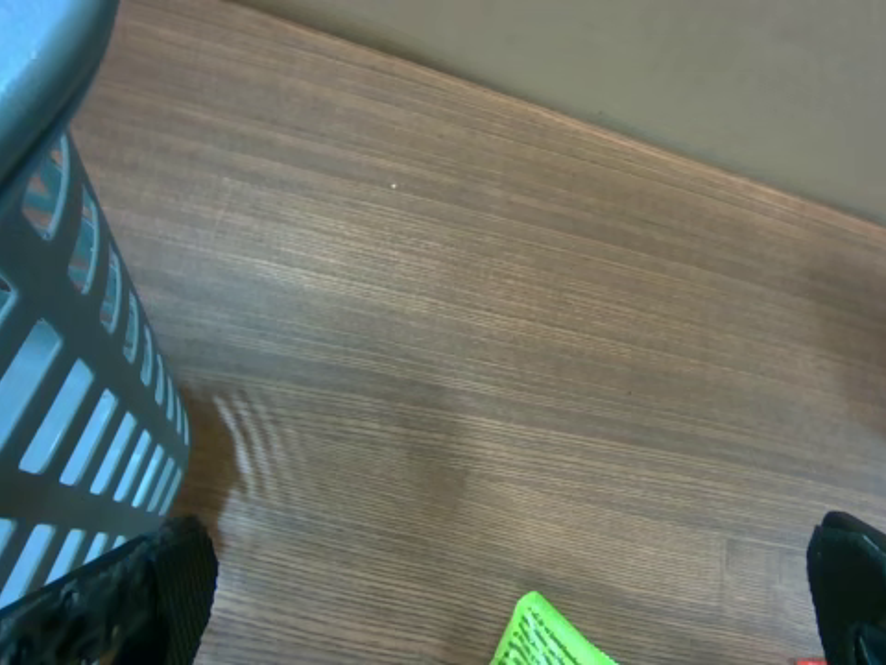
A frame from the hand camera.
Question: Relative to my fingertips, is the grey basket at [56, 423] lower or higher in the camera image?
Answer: Higher

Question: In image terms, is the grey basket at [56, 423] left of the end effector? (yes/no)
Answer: Yes

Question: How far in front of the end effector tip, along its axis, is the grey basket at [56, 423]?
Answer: 5.6 centimetres

